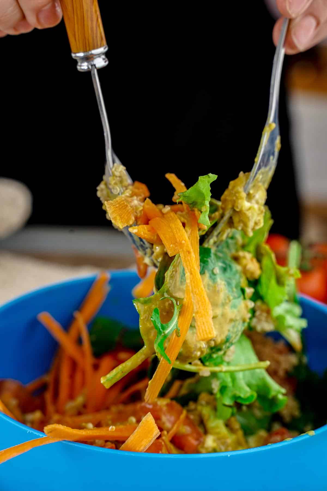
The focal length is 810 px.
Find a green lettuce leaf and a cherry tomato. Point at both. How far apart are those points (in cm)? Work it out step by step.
Green lettuce leaf: pixel (242, 382), depth ~ 48.8 cm
Cherry tomato: pixel (163, 421), depth ~ 47.7 cm
Offset across the image ~ 5.3 cm
Depth offset = 48.8 - 47.7 = 1.1 cm
Total distance = sqrt(offset across the image**2 + depth offset**2) = sqrt(5.3**2 + 1.1**2) = 5.4 cm
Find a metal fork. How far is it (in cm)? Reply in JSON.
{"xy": [268, 134], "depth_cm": 47.3}
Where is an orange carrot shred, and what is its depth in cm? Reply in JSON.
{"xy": [193, 281], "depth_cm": 41.9}
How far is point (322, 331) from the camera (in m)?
0.578
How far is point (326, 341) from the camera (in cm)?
57.8
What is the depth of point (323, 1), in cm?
50.1
